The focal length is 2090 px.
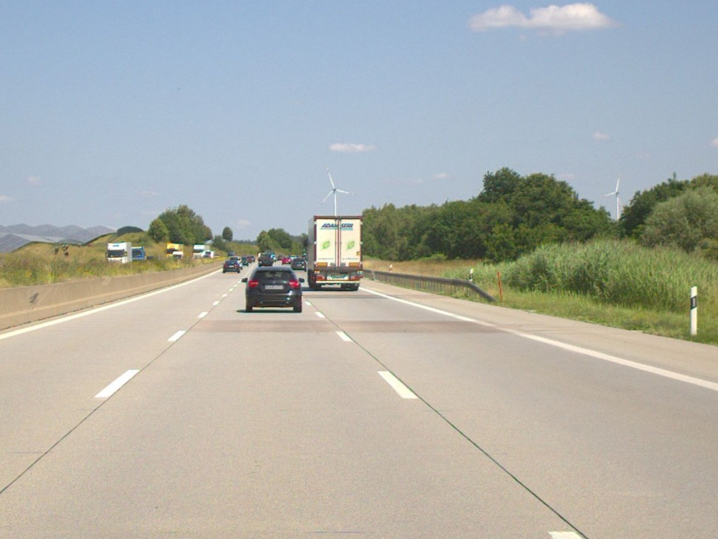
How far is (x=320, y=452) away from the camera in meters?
16.8

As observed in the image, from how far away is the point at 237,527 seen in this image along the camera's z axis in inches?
475

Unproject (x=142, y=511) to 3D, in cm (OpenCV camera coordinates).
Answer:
(-133, 147, 1276)

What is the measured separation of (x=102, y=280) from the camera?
233 feet

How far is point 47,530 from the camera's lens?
465 inches

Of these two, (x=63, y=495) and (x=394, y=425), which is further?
(x=394, y=425)

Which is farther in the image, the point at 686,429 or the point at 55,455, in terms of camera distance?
the point at 686,429

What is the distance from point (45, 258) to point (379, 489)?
48914 millimetres

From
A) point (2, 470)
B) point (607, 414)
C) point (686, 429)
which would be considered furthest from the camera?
point (607, 414)

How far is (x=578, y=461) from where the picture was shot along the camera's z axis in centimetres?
1623

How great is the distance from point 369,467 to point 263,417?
5127 mm

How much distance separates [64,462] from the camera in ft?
51.7

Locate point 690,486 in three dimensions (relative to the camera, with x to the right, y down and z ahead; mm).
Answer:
(2284, 1487, 14481)

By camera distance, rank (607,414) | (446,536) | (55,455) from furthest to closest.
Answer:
(607,414) > (55,455) > (446,536)

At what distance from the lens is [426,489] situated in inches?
558

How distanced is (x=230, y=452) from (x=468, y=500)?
3.73 m

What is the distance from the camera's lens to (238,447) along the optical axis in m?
17.2

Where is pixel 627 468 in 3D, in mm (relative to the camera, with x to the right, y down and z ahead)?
(2004, 1473, 15645)

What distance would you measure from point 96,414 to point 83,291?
43.7 meters

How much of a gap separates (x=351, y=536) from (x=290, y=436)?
6.56 m

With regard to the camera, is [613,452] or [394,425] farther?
[394,425]

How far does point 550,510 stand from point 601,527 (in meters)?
0.83

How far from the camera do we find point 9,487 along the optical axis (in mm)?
14013
